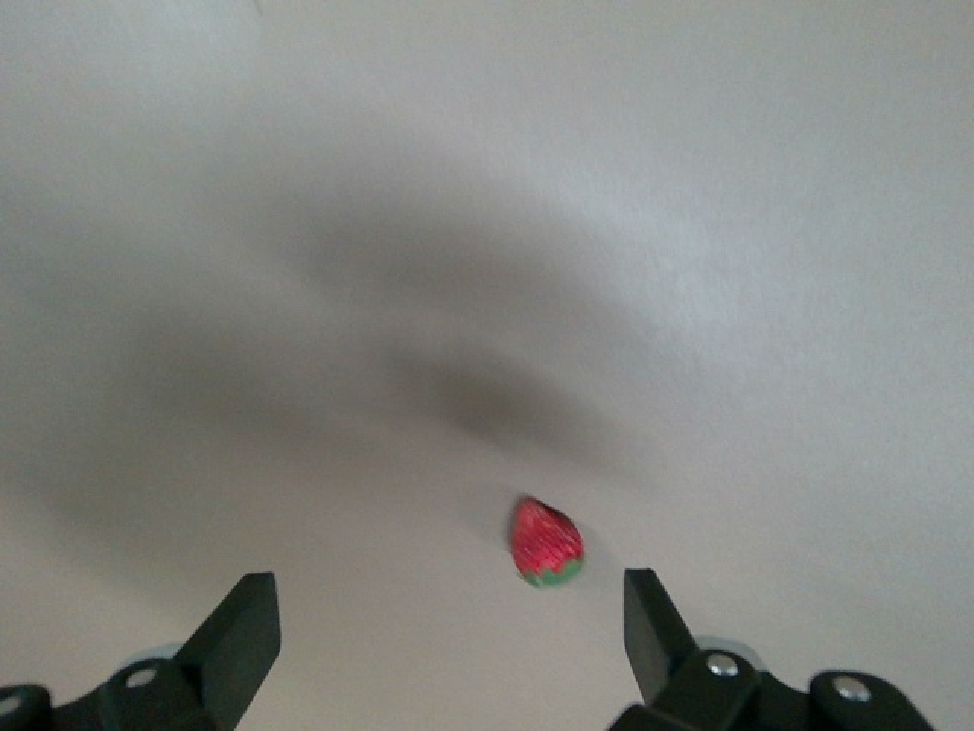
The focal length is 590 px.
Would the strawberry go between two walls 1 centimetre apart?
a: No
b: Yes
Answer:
a
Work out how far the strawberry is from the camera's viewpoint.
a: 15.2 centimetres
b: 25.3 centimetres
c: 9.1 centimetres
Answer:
b
